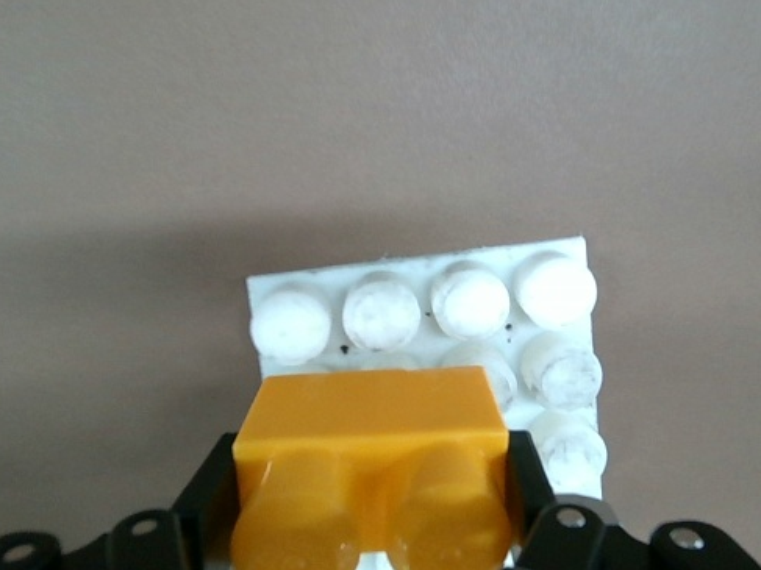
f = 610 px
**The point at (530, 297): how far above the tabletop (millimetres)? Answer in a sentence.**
It's 20mm up.

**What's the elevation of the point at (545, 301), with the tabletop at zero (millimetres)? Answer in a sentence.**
It's 21mm up.

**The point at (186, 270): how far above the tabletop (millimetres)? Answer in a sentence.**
Its height is 0mm.

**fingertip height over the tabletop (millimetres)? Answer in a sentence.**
The tips are 72mm up.

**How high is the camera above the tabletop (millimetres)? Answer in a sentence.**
The camera is at 226mm.

